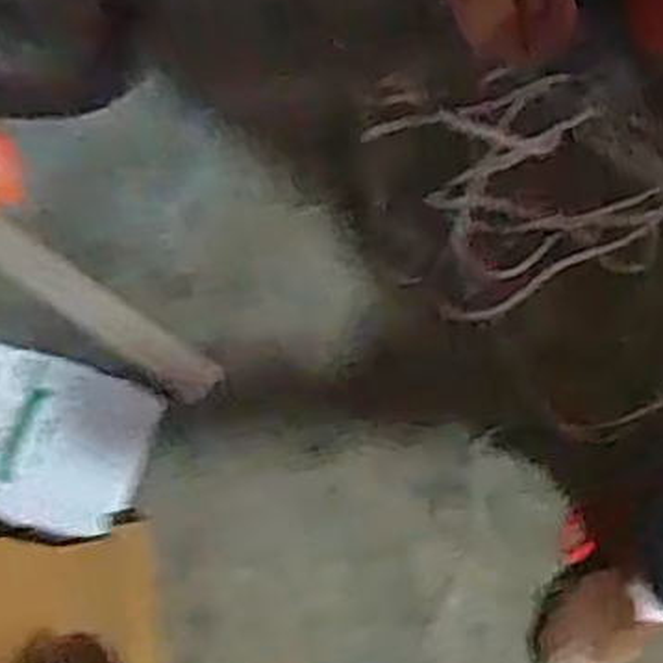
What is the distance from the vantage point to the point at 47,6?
154.5cm

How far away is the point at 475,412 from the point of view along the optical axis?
4.413ft

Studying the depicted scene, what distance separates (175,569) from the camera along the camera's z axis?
1.134 meters

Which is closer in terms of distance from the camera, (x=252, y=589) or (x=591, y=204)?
(x=252, y=589)

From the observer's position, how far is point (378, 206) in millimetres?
1339

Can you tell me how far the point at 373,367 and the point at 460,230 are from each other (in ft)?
0.661

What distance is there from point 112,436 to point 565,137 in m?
0.669

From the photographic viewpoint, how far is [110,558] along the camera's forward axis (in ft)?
3.706

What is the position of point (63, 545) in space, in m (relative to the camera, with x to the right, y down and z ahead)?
(-0.290, 0.235, 1.146)

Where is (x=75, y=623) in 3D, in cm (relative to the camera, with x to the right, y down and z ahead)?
(-27.1, 31.0, 110.1)

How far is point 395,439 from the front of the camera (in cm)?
123.4

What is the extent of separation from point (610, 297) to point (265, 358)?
446 millimetres

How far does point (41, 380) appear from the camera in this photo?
1255 mm

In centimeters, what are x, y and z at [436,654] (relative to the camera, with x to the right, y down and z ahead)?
(11.2, 34.8, 107.8)

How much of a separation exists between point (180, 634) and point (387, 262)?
0.514 meters

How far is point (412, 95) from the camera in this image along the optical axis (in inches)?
53.85

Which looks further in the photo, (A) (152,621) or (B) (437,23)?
(B) (437,23)

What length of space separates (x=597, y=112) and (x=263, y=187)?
0.429 metres

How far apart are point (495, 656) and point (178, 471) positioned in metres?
0.427

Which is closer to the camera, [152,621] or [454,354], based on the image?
[152,621]

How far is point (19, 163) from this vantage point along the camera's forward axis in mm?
1367
